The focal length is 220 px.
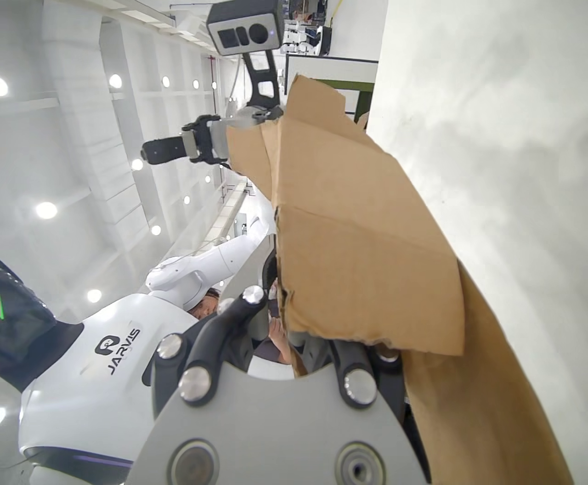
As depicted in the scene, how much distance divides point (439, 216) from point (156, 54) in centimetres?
693.9

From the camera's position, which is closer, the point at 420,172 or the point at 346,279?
the point at 346,279

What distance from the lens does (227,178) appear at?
776.6 cm

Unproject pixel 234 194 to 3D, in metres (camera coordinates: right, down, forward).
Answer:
(-1.801, -1.348, 7.452)

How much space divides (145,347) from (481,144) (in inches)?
20.55

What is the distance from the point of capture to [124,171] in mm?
4450

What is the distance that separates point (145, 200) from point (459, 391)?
6194 mm

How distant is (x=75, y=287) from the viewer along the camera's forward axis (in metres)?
3.67

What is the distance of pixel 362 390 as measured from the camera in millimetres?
55

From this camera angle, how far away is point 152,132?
5048 mm

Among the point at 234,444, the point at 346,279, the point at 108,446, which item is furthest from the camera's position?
the point at 108,446

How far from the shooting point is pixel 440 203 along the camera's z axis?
28.0 cm

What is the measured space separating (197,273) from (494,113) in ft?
2.00

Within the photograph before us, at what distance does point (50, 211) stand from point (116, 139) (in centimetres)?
183.0

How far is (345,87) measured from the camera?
80.6cm

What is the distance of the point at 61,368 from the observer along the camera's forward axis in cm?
29.8

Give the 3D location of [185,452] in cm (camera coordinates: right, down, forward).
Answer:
(-2.3, 4.9, 4.5)

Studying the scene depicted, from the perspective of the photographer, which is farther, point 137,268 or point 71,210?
point 137,268

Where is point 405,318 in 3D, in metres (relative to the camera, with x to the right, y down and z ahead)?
(0.042, 0.030, 0.075)

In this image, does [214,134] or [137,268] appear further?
[137,268]

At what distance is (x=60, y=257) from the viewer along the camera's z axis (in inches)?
139.47

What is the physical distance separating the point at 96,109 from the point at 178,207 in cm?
282.6

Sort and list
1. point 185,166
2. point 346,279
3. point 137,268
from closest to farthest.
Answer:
1. point 346,279
2. point 137,268
3. point 185,166
